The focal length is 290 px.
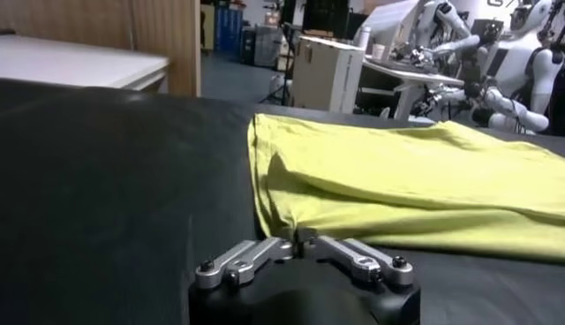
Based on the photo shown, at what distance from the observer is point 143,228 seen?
0.228 metres

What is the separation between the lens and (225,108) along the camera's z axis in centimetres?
53.5

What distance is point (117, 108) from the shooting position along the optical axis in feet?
1.527

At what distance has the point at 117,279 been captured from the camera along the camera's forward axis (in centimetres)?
18.2

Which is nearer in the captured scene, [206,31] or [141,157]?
[141,157]

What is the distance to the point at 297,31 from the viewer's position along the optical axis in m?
2.916

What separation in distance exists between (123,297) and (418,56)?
9.448 ft

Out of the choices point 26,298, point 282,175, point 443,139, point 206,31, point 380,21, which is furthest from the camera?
point 206,31

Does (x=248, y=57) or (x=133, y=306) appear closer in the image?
(x=133, y=306)

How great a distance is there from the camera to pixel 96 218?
23.0cm

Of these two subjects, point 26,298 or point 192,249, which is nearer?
point 26,298

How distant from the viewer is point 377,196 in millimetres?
287

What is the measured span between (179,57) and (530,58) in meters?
1.910

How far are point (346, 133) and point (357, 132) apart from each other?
0.076 feet

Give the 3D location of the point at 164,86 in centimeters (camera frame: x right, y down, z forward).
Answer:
(-44.3, -28.6, 108.3)

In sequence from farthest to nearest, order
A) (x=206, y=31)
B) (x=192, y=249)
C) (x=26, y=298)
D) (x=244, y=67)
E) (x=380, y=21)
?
(x=206, y=31)
(x=244, y=67)
(x=380, y=21)
(x=192, y=249)
(x=26, y=298)

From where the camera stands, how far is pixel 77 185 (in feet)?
0.870

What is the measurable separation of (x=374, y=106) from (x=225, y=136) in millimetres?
3854

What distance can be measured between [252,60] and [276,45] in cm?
69.4

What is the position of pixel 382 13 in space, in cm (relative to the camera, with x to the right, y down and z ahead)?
(90.1, -134.9, 260.0)

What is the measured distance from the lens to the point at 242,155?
369mm

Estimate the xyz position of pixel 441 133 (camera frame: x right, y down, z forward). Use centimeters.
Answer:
(28.2, -5.2, 51.1)

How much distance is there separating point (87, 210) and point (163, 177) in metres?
0.076
